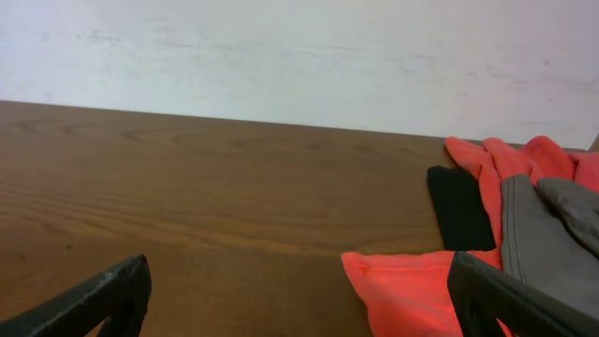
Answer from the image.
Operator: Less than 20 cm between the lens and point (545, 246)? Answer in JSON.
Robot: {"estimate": false}
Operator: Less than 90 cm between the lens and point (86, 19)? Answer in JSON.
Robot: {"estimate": true}
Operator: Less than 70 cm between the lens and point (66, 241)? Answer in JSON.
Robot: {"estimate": true}
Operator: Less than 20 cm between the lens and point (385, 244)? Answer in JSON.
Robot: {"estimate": false}
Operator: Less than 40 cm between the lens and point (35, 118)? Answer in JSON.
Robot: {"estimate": false}
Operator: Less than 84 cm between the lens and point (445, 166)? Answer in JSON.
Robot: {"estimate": true}
